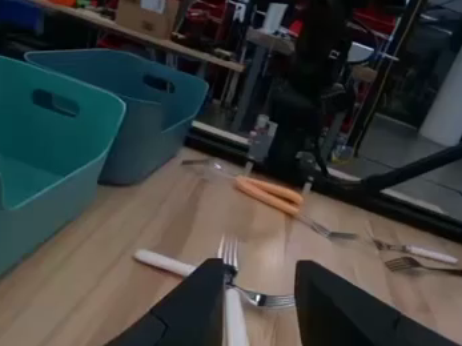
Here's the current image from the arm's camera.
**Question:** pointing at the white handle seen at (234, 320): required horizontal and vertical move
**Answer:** 5 millimetres to the left and 163 millimetres down to line up with the white handle seen at (234, 320).

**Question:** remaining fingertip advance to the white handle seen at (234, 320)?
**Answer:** Estimated 223 millimetres.

